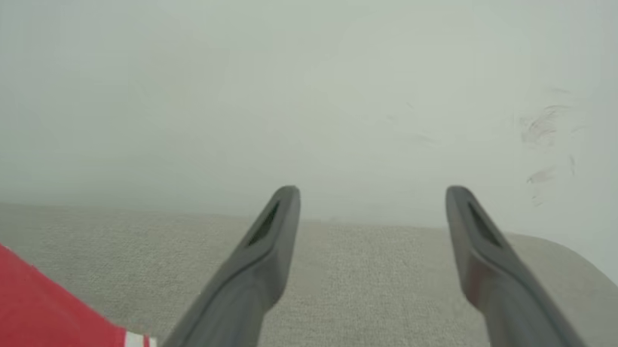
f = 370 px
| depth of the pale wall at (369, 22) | 0.530 meters. |
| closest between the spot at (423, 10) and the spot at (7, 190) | The spot at (423, 10). |
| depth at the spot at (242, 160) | 0.631 meters. |
